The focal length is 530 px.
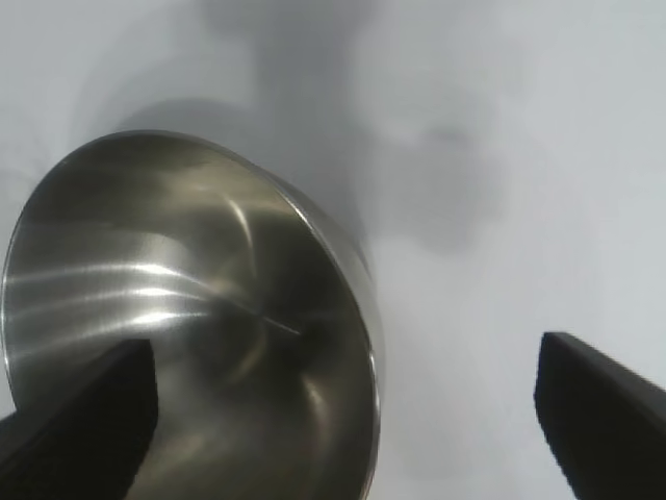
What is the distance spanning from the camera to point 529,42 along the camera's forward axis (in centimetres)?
26.6

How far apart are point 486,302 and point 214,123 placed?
0.632ft

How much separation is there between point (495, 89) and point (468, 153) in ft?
0.11

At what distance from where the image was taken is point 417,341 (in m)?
0.29

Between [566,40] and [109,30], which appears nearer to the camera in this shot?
[566,40]

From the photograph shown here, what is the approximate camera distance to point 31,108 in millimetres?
384

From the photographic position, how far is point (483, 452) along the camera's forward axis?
0.28 meters

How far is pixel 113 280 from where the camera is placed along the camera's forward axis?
0.31 metres

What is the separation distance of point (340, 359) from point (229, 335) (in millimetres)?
72

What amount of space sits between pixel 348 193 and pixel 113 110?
174 mm

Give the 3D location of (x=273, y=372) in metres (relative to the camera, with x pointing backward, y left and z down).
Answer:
(-0.311, 0.037, 0.078)

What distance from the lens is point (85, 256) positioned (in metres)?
0.29

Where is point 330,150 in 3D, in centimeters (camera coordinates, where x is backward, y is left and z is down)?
(-30.5, 0.3, -5.0)

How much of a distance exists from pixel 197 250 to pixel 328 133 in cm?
10.4

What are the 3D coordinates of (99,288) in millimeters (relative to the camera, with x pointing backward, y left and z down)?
(-304, 134, 28)

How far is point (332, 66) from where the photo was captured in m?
0.30

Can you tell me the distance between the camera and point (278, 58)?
31.4 cm

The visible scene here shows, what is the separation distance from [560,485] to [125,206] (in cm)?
26.7

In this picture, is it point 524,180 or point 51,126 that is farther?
point 51,126

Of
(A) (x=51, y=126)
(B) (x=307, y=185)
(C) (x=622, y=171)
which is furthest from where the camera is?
(A) (x=51, y=126)

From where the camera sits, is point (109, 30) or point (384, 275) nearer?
point (384, 275)

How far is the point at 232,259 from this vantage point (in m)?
0.32

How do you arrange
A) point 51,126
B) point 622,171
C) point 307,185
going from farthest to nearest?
1. point 51,126
2. point 307,185
3. point 622,171
